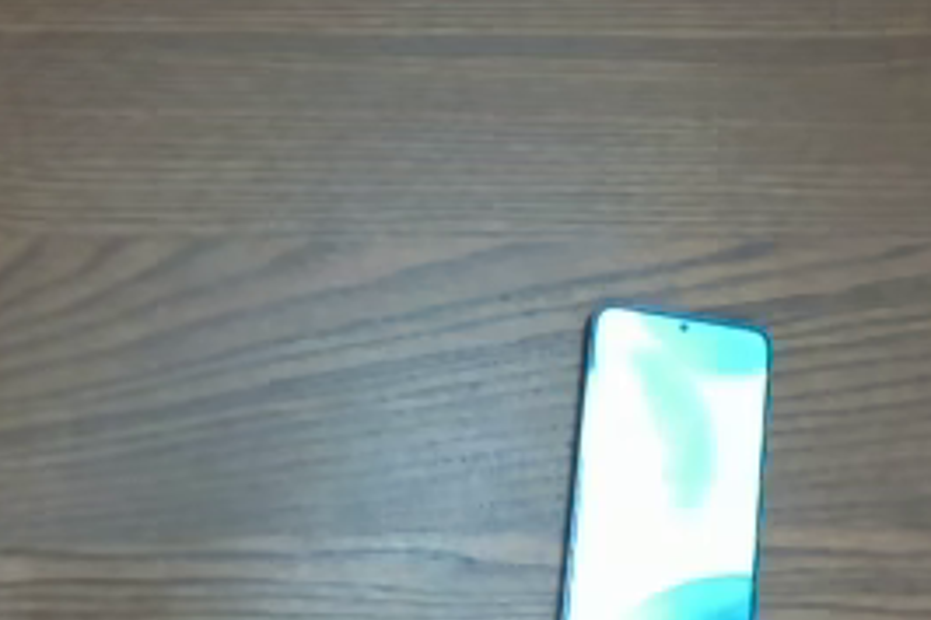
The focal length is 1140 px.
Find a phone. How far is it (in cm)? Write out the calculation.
Pixel: (666, 509)
Endpoints: (572, 508), (758, 520)
Size in the image = √((758 - 572)² + (520 - 508)²) = 186 px
Real size ≈ 7.4 cm
Depth = focal length × real size / size in the image = 1140 × 7.4 / 186 = 45.4 cm
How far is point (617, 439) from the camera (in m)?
0.449
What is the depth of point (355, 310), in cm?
45.6
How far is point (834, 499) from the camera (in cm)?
46.3
